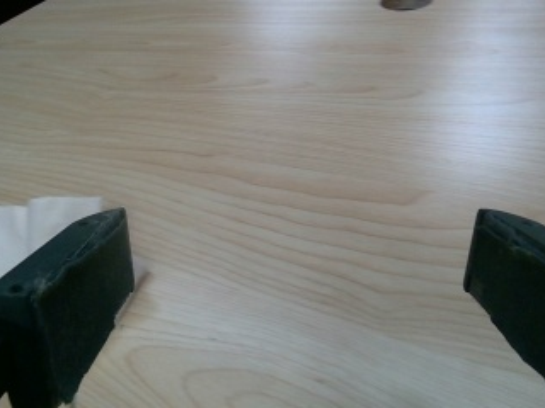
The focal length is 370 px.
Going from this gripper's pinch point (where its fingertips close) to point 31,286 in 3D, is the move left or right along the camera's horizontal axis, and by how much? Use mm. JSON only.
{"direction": "left", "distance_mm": 47}

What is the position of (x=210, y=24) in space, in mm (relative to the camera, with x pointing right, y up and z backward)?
(-67, 195, -400)

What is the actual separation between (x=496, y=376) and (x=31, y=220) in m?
0.244

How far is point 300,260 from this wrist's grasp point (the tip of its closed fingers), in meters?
0.071

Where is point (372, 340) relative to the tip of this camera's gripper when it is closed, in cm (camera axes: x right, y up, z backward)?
(3.2, -4.9, -3.7)

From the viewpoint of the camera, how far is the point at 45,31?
1.560 feet

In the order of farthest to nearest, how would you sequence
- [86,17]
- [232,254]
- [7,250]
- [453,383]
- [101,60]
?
[86,17]
[101,60]
[7,250]
[232,254]
[453,383]

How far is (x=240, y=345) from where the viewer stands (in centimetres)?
15.6

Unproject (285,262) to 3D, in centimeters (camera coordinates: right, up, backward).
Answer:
(0.6, -2.9, -18.1)

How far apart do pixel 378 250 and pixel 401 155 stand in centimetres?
7.0

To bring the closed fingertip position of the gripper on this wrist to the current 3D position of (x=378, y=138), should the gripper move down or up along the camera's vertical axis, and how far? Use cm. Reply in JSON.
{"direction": "up", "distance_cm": 4.7}

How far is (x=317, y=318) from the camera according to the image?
0.159m

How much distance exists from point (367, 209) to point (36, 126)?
28.3 centimetres

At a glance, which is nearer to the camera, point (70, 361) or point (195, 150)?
point (70, 361)

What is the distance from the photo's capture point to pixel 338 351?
5.84 inches

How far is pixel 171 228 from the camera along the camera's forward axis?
0.679 ft

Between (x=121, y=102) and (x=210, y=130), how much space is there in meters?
0.103

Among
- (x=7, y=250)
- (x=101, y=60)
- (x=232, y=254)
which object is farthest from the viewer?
(x=101, y=60)

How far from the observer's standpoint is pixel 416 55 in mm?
292

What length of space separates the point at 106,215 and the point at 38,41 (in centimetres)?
48.9

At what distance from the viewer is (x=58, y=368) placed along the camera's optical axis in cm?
6.2

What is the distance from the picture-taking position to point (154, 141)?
26.7cm

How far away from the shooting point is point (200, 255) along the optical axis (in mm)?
191

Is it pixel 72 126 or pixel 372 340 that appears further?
pixel 72 126

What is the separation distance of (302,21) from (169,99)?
0.164m

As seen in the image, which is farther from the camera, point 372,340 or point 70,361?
point 372,340

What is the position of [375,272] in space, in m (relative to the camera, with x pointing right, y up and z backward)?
(0.047, -0.032, -0.169)
